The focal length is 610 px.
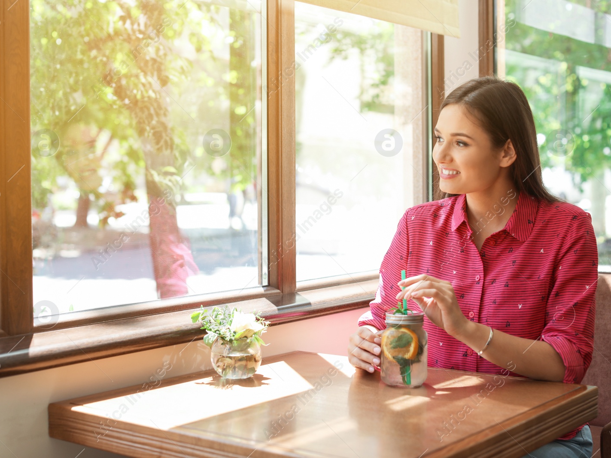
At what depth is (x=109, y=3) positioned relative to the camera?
1.82 m

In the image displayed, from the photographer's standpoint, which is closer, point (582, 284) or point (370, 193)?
point (582, 284)

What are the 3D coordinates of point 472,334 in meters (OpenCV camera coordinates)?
(0.41, 0.26, 1.50)

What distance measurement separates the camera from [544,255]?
1687mm

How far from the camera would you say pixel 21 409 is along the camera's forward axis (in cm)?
143

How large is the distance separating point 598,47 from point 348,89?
1.19m

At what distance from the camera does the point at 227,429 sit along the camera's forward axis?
4.00 feet

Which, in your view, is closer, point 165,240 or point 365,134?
point 165,240

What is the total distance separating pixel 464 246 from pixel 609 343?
2.57 ft

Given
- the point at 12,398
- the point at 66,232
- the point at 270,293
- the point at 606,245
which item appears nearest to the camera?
the point at 12,398

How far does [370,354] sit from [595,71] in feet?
6.67

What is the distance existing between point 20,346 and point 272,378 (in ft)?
2.07

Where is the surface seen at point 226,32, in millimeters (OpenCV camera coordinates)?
(-282, -698, 2179)

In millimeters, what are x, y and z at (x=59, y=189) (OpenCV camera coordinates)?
(-684, -111, 1701)

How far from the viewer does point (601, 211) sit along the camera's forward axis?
2.85 meters

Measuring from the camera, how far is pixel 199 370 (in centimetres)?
185

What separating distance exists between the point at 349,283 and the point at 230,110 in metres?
0.99

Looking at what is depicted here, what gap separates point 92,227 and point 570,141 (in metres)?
2.25

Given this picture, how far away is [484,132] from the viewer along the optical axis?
1780 millimetres

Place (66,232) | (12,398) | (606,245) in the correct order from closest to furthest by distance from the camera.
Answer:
(12,398), (66,232), (606,245)

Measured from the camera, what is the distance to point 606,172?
282 cm

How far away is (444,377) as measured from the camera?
1592 millimetres
